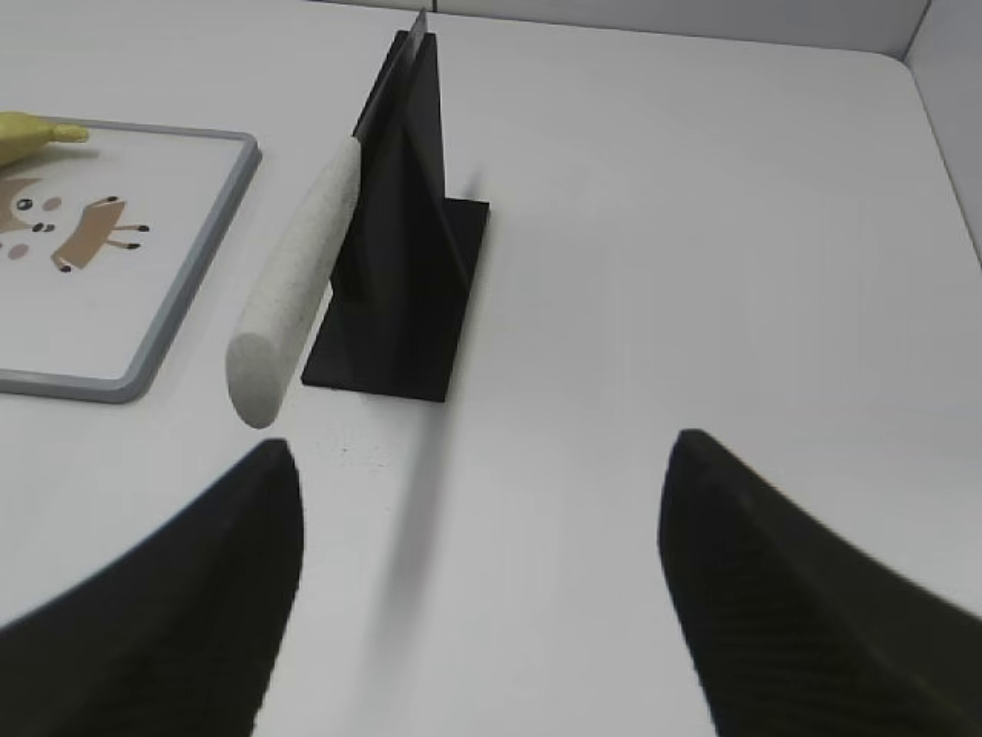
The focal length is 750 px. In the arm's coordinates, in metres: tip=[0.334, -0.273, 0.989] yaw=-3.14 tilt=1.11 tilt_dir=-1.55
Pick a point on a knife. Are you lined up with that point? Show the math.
Knife: pixel (293, 292)
Going straight down, the gripper lands: below the image
Offset right in the image ≈ -0.064 m
Offset up in the image ≈ 0.112 m
Image right, in the arm's axes = (cos(yaw), sin(yaw)) = (cos(-3.14), sin(-3.14)) = (-1.000, -0.002)
Image up, in the arm's axes = (-sin(yaw), cos(yaw)) = (0.002, -1.000)
Move = offset right × image right + offset up × image up = -0.064 × (-1.000, -0.002) + 0.112 × (0.002, -1.000) = (0.064, -0.112) m
Target = tip + move = (0.334, -0.273) + (0.064, -0.112) = (0.398, -0.385) m
Distance to move = √(0.064² + (-0.112)²) = 0.129 m
Lined up (within 0.02 m)? 0.129 ≥ 0.02, so no
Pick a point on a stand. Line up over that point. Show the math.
Stand: pixel (402, 246)
Going straight down, the gripper lands: below the image
Offset right in the image ≈ -0.045 m
Offset up in the image ≈ 0.219 m
Image right, in the arm's axes = (cos(yaw), sin(yaw)) = (cos(-3.14), sin(-3.14)) = (-1.000, -0.002)
Image up, in the arm's axes = (-sin(yaw), cos(yaw)) = (0.002, -1.000)
Move = offset right × image right + offset up × image up = -0.045 × (-1.000, -0.002) + 0.219 × (0.002, -1.000) = (0.045, -0.219) m
Target = tip + move = (0.334, -0.273) + (0.045, -0.219) = (0.379, -0.492) m
Distance to move = √(0.045² + (-0.219)²) = 0.224 m
Lined up before the move (within 0.02 m)? 0.224 ≥ 0.02, so no
